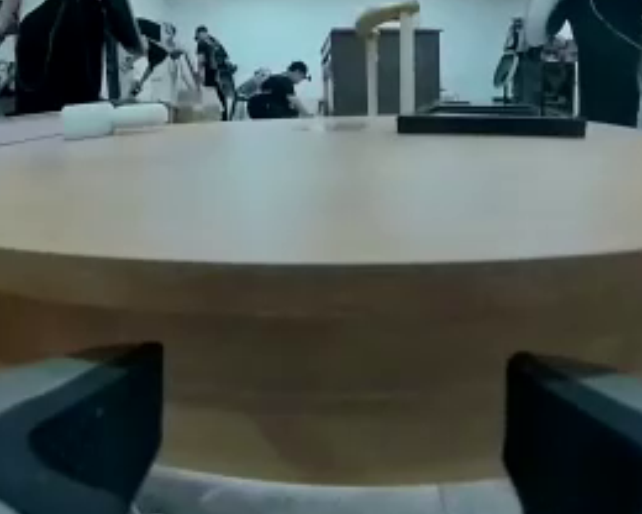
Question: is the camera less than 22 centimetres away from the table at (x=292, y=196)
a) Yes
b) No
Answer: a

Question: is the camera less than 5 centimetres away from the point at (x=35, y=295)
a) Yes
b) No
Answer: b

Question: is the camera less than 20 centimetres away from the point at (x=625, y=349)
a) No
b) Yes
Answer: b

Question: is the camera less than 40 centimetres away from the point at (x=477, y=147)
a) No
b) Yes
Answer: b

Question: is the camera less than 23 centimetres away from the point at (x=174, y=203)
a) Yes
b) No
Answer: a

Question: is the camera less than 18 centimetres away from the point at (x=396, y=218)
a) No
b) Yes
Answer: b

